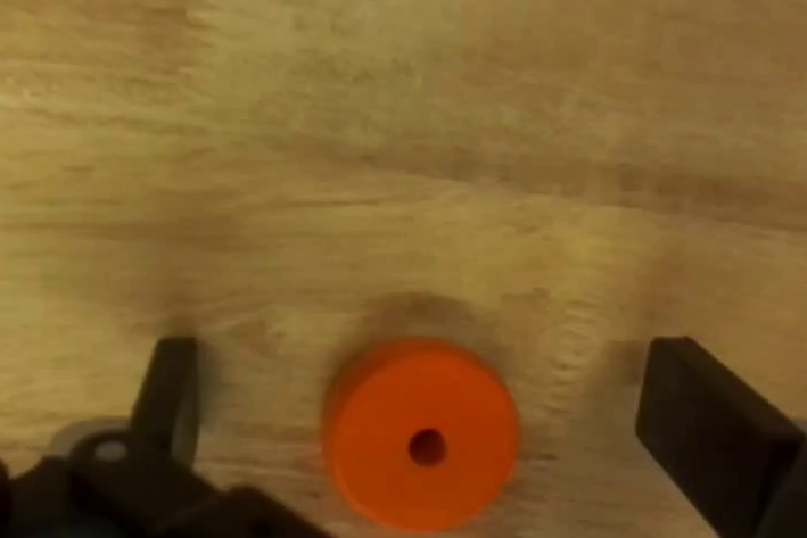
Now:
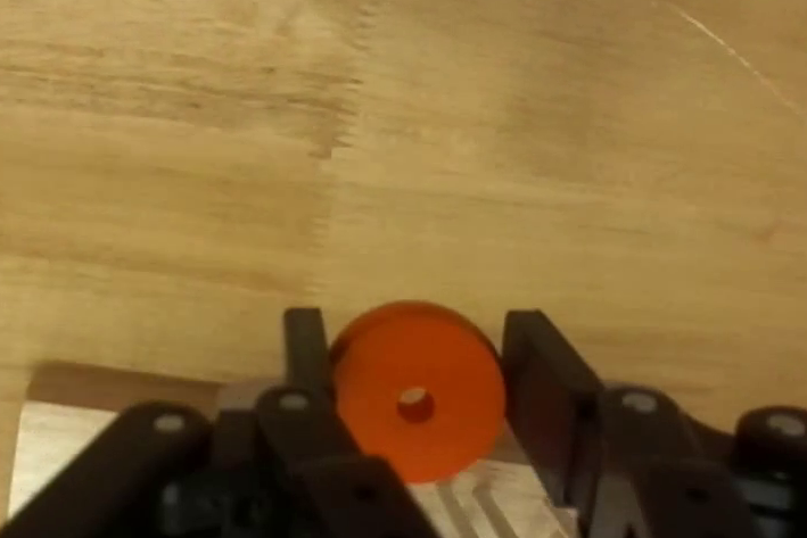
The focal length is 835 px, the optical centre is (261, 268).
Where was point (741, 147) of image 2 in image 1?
out of view
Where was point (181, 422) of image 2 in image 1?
on the gripper
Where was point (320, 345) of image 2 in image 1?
on the gripper
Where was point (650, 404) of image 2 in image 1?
on the gripper
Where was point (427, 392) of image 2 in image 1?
moved
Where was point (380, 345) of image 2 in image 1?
moved
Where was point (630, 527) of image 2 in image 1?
on the gripper
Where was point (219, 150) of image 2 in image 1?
out of view
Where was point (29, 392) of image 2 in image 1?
out of view
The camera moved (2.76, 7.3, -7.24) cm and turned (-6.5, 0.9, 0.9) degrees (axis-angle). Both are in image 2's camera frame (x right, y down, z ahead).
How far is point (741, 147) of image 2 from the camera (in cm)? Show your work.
Same point in image 1: out of view, so can't triangulate
Depth by eye ≈ 26.7 cm
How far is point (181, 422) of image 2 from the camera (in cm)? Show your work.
Same point in image 1: it moves with the camera, so can't triangulate
Depth by eye ≈ 11.8 cm
